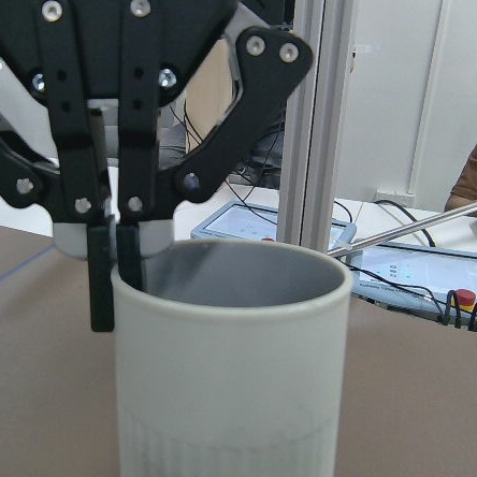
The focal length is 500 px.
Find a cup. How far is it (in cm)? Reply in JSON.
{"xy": [232, 336], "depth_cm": 14.0}
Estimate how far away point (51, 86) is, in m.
0.150
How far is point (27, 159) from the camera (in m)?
0.173
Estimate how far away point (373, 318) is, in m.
0.616
